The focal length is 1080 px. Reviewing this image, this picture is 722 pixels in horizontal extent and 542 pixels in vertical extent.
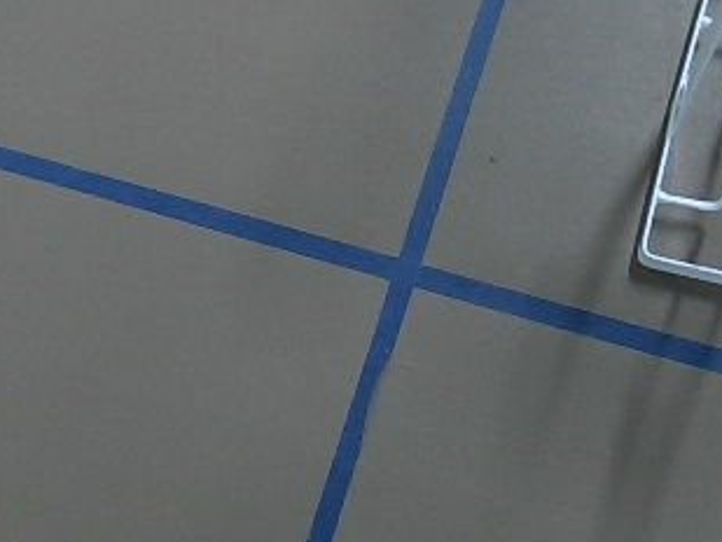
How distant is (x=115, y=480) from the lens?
17.31 inches

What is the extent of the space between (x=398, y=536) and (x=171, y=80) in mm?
218

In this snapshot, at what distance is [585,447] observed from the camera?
0.421m

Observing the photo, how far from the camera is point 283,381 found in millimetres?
441

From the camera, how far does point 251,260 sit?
45.5 centimetres

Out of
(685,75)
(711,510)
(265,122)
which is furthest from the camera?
(265,122)

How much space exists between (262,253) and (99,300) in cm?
7.2

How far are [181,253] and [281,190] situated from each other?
0.164ft

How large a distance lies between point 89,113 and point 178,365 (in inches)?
4.71

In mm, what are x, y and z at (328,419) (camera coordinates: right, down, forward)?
(-13, 60, 436)

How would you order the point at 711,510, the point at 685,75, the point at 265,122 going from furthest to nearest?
the point at 265,122, the point at 685,75, the point at 711,510

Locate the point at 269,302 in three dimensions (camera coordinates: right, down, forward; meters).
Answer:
(-0.038, 0.013, 0.450)

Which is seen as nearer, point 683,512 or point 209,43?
point 683,512

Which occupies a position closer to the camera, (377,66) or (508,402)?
(508,402)

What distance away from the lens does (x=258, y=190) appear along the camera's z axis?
1.515ft

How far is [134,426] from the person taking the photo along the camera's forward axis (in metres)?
0.444

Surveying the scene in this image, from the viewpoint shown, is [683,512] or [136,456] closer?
[683,512]

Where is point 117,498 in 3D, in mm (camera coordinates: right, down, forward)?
(-98, 92, 438)

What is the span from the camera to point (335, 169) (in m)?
0.460

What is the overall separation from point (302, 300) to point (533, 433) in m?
0.109

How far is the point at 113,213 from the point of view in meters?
0.466

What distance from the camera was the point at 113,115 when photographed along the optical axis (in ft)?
1.565

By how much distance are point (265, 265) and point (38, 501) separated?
13.3 cm
